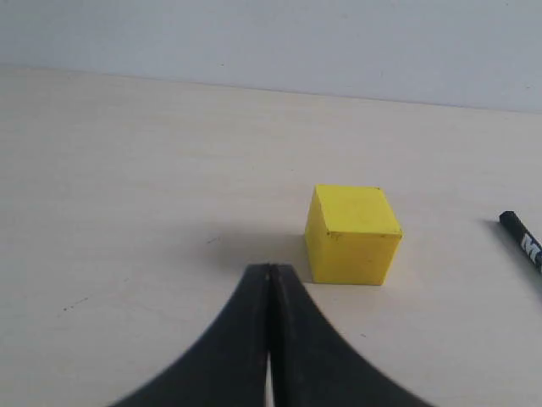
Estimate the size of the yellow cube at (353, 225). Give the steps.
Actual size ≈ 8.3 cm
Edges: (351, 284), (356, 186)
Apparent size = √((356 - 351)² + (284 - 186)²) = 98 px
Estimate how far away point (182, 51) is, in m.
0.64
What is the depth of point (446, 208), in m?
0.46
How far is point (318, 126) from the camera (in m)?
0.59
